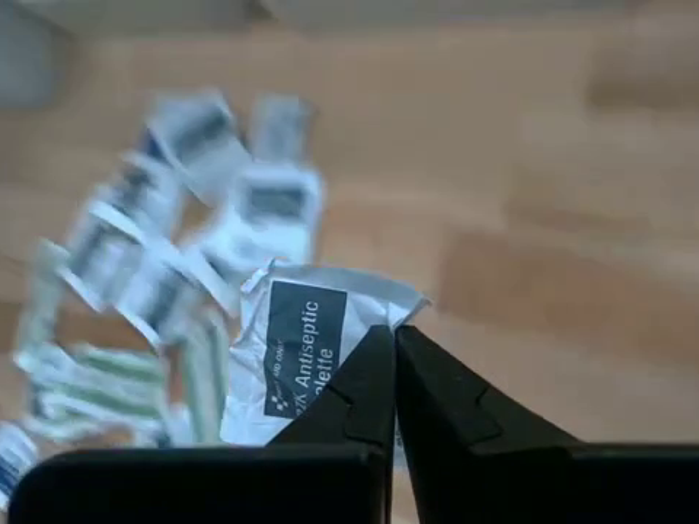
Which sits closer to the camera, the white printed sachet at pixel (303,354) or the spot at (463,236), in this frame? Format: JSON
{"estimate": "white printed sachet at pixel (303,354)"}
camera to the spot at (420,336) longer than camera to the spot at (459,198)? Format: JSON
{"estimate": false}
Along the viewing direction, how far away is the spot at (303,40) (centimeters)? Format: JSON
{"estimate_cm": 25.8}
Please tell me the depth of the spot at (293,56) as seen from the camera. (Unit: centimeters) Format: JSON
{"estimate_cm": 26.0}
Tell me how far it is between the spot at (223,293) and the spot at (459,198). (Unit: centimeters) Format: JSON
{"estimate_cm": 13.0}
